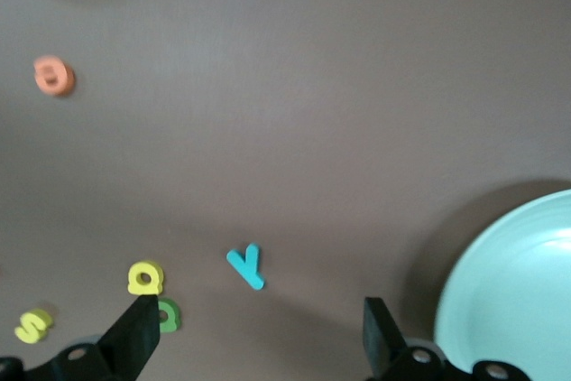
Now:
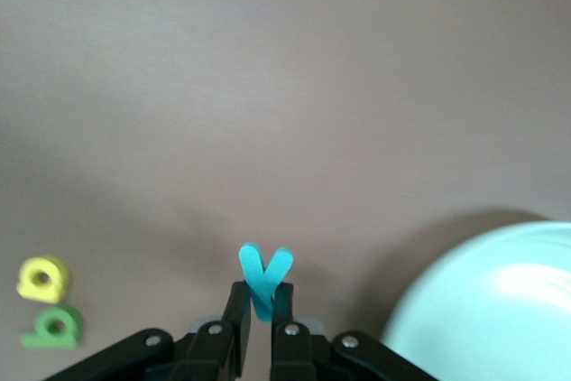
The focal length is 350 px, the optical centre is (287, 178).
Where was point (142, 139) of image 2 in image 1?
[208, 156]
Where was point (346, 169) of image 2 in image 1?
[386, 161]
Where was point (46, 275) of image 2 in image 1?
[147, 275]
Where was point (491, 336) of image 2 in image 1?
[534, 296]
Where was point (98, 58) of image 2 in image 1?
[165, 93]
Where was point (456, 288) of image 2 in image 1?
[497, 256]
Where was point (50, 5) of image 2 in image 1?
[122, 55]
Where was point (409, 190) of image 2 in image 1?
[444, 173]
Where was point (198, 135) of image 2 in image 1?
[255, 147]
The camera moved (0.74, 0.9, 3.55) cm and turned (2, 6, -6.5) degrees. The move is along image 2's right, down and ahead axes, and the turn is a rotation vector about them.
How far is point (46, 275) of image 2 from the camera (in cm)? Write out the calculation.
In image 1: (147, 275)
Lens distortion: small
Corrected for the turn = (147, 275) rotated by (-2, -6, 6.5) degrees = (89, 274)
Disparity in x = 89 − 46 = 43 px
Pixels from centre = 89 − 287 = -198 px
Depth = (focal length × move right − pixels from centre × move ahead) ÷ disparity = (350 × 0.74 − (-198) × 3.55) ÷ 43 = (259 − (-702.9)) ÷ 43 = 961.9 ÷ 43 = 22.4 cm
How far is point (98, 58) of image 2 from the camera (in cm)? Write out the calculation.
In image 1: (165, 93)
Lens distortion: small
Corrected for the turn = (165, 93) rotated by (-2, -6, 6.5) degrees = (134, 87)
Disparity in x = 134 − 98 = 36 px
Pixels from centre = 134 − 287 = -153 px
Depth = (focal length × move right − pixels from centre × move ahead) ÷ disparity = (350 × 0.74 − (-153) × 3.55) ÷ 36 = (259 − (-543.15)) ÷ 36 = 802.15 ÷ 36 = 22.3 cm
